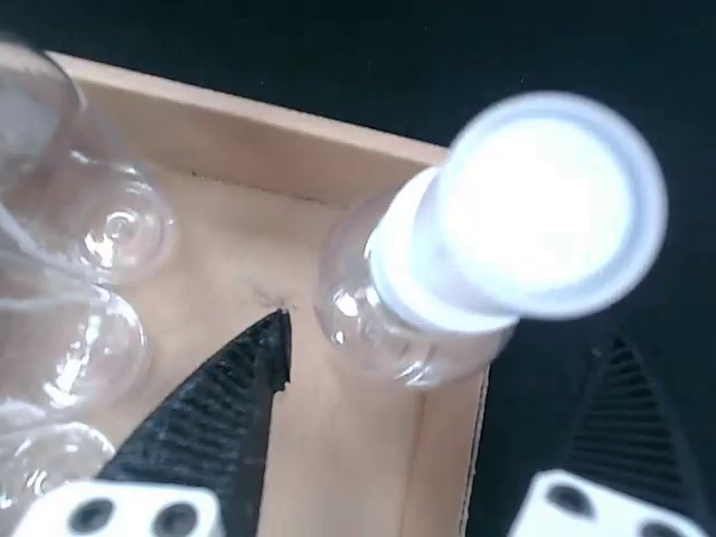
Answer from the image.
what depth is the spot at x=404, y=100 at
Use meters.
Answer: 0.198 meters
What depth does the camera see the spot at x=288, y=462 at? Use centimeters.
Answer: 16.9 centimeters
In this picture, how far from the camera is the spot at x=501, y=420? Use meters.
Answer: 0.175 meters
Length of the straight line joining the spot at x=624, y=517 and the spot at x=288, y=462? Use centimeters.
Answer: 11.9 centimeters
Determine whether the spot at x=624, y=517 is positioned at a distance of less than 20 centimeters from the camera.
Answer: yes
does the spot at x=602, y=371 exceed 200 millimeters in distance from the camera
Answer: no
